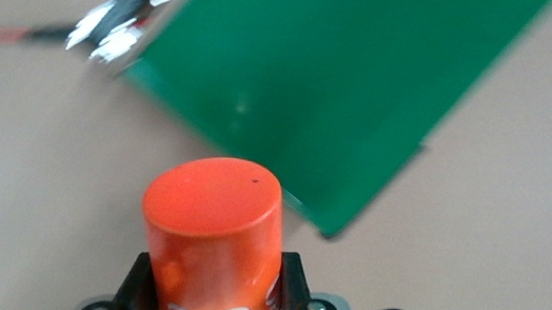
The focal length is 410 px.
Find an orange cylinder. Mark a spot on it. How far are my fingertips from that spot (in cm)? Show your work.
Where the fingertips would meet: at (220, 274), depth ≈ 16.4 cm
Orange cylinder: at (213, 210), depth ≈ 12.3 cm
Forward = object depth - fingertip depth = 12.3 - 16.4 = -4.1 cm
Right of the fingertips ≈ 0.1 cm
Down from the fingertips ≈ -3.5 cm
Straight-line distance = sqrt(forward^2 + right^2 + down^2) = sqrt((-4.1)^2 + 0.1^2 + (-3.5)^2) = 5.4 cm
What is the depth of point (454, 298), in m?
0.358
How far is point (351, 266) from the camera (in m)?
0.331
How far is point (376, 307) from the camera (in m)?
0.346
